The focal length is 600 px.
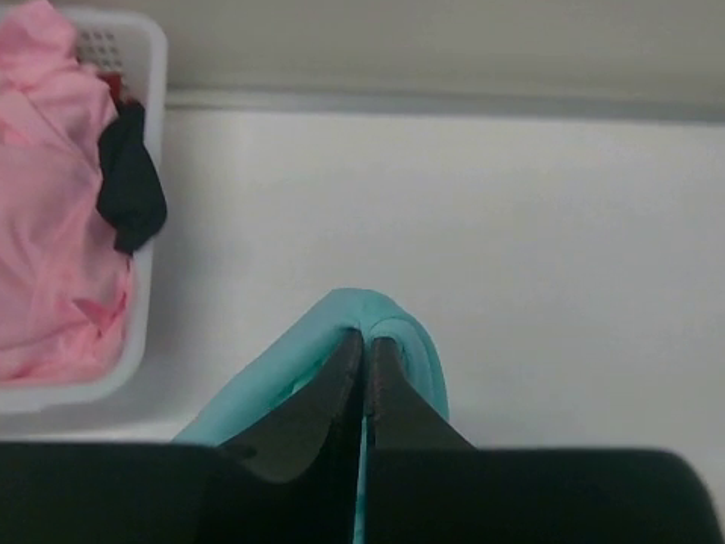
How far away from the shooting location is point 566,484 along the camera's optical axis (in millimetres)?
32

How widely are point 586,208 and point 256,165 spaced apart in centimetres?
34.4

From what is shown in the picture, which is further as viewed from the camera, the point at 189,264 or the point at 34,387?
the point at 189,264

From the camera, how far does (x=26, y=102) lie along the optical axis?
1.557 ft

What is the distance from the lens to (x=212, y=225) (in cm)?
57.6

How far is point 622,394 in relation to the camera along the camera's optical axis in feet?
1.763

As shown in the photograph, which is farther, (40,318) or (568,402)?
(568,402)

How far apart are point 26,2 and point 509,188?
1.584 feet

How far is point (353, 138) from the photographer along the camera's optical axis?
62.7 centimetres

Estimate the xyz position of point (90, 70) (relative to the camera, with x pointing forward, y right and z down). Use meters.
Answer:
(0.527, -0.238, -0.176)

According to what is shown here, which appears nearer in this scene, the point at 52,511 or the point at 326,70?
the point at 52,511

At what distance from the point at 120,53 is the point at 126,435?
0.338 m

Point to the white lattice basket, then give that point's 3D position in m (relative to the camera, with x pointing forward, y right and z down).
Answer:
(152, 70), at (0.515, -0.179, -0.172)

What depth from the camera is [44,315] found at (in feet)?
1.465

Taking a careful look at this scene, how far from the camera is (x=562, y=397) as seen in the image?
1.748 ft

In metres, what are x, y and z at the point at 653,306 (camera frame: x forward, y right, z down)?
(0.575, 0.289, 0.035)

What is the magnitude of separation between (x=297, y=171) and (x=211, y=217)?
9.7 centimetres

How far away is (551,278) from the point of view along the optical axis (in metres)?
0.579
